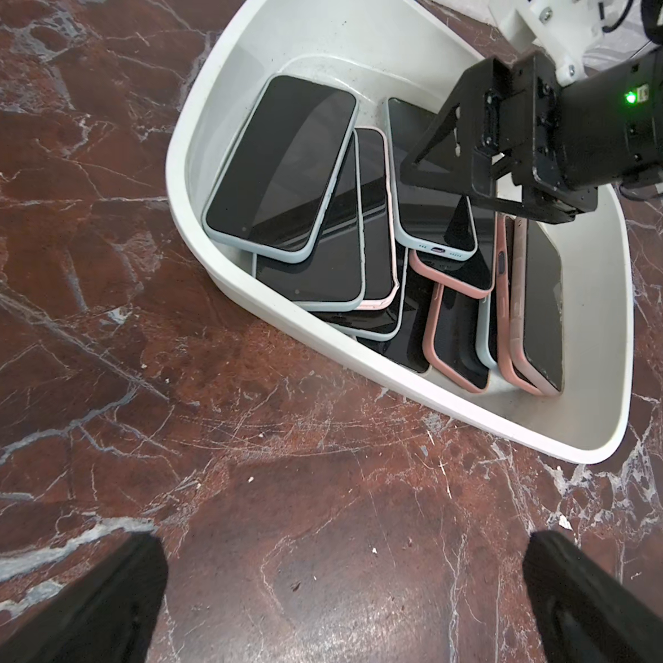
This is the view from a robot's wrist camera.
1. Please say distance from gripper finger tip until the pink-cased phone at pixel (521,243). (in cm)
31.7
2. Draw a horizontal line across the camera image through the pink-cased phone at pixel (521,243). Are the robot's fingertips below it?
yes
